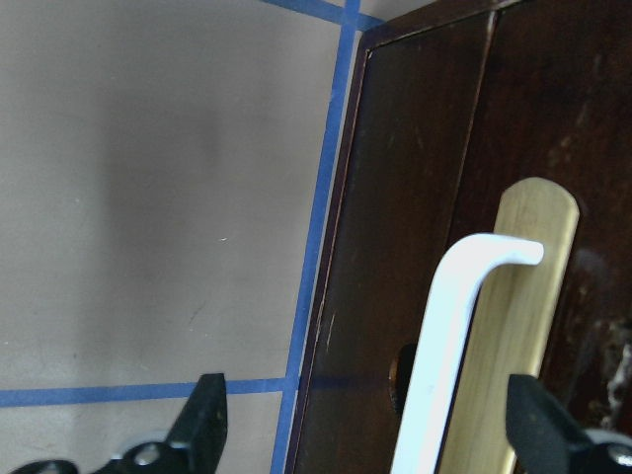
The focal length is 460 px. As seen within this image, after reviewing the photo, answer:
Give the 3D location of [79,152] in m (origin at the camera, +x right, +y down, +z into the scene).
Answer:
(-0.139, -0.047, 0.261)

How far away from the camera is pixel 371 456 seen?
26.4 centimetres

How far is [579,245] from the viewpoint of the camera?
0.538ft

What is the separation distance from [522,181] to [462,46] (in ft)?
0.258

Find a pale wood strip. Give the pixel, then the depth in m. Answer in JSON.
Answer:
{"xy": [543, 316], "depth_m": 0.170}

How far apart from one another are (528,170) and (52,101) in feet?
0.803

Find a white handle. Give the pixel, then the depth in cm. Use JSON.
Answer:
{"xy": [460, 336], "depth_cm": 16.5}

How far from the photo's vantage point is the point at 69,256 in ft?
0.886

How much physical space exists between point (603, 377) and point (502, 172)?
8.6 centimetres

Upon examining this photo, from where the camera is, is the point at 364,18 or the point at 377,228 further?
the point at 364,18

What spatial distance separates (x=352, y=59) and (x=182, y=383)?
245mm

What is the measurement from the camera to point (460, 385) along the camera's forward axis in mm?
199

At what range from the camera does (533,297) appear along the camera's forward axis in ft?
0.569

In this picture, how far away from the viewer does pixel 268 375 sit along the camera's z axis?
336 millimetres

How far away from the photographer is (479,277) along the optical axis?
0.529ft

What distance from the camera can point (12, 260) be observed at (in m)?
0.259

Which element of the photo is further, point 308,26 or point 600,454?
point 308,26

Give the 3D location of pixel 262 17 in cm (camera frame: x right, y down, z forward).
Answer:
(-3.8, -13.4, 28.2)

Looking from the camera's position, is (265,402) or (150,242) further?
(265,402)
